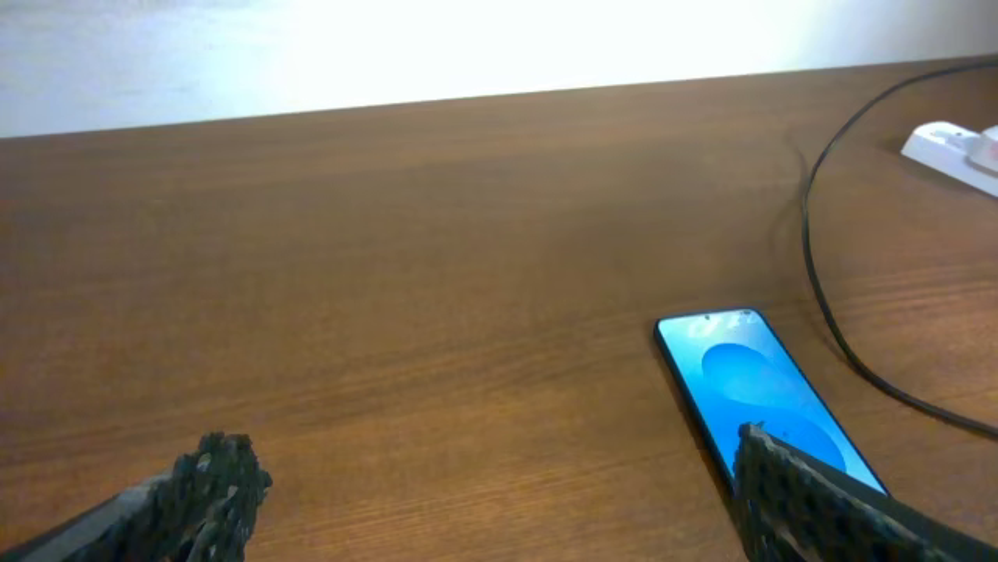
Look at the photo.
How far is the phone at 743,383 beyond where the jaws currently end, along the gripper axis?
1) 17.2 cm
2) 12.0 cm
1) 17.2 cm
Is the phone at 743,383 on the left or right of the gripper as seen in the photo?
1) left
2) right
2) right
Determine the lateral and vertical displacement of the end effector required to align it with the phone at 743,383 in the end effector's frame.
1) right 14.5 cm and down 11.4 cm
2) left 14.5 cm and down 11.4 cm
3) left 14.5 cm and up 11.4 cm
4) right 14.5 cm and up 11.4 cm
1) right 14.5 cm and down 11.4 cm
